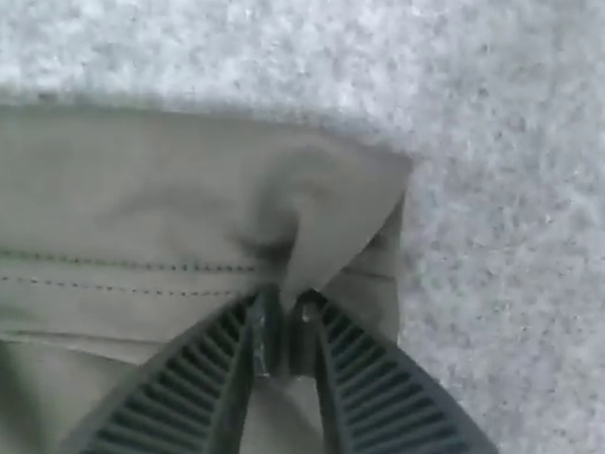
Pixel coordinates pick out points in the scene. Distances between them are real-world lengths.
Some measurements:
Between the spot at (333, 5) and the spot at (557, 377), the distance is 11.4 centimeters.
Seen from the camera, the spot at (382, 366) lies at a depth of 10.4 centimeters.
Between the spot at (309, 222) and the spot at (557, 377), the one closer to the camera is the spot at (309, 222).
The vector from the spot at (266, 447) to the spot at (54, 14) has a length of 11.6 centimeters.
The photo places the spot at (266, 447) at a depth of 13.9 centimeters.
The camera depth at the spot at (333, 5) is 13.6 centimeters.
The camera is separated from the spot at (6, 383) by 13.5 centimeters.
